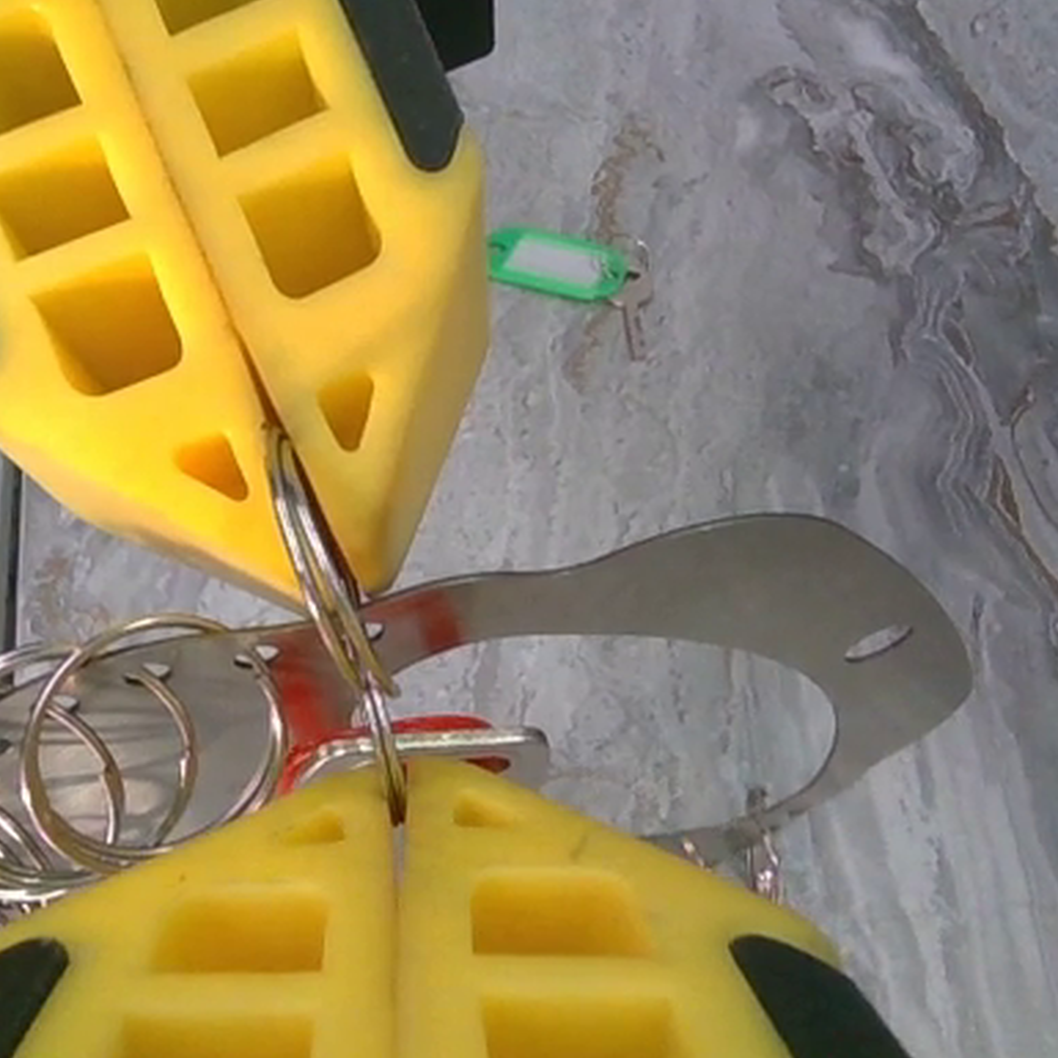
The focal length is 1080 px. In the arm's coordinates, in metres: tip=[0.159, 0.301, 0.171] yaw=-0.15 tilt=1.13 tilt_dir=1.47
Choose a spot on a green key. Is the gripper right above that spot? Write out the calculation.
Green key: pixel (561, 262)
Where the gripper would land: below the picture
Gap right in the picture: about 0.041 m
Gap up in the picture: about 0.220 m
Picture right, in the arm's axes = (cos(yaw), sin(yaw)) = (cos(-0.15), sin(-0.15)) = (0.989, -0.149)
Picture up, in the arm's axes = (-sin(yaw), cos(yaw)) = (0.149, 0.989)
Move = gap right * picture right + gap up * picture up = 0.041 * (0.989, -0.149) + 0.220 * (0.149, 0.989) = (0.073, 0.211) m
New position = tip + move = (0.159, 0.301) + (0.073, 0.211) = (0.232, 0.512) m
Distance to move = sqrt(0.073^2 + 0.211^2) = 0.223 m
Lined up (within 0.02 m)? 0.223 >= 0.02, so no
